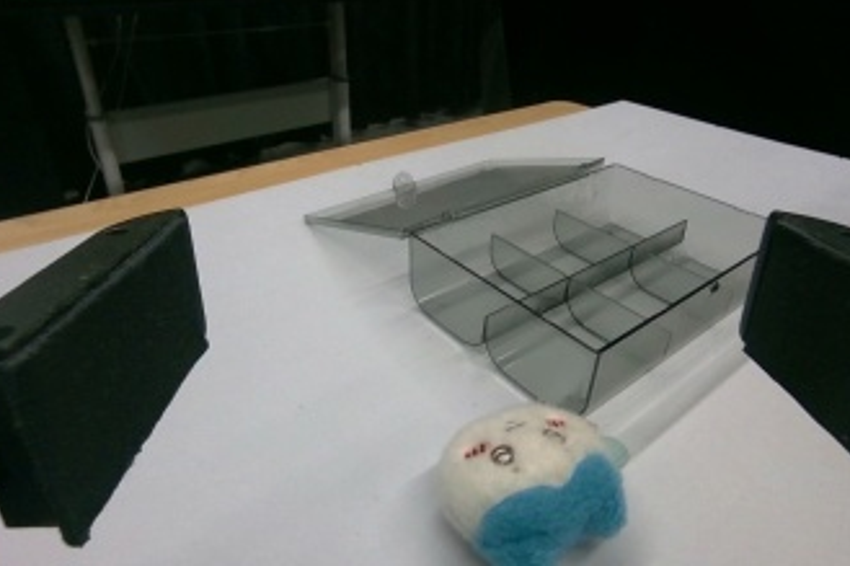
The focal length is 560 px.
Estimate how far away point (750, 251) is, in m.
0.338
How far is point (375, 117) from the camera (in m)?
2.812
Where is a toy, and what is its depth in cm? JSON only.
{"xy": [536, 479], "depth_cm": 18.1}
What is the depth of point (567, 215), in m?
0.369
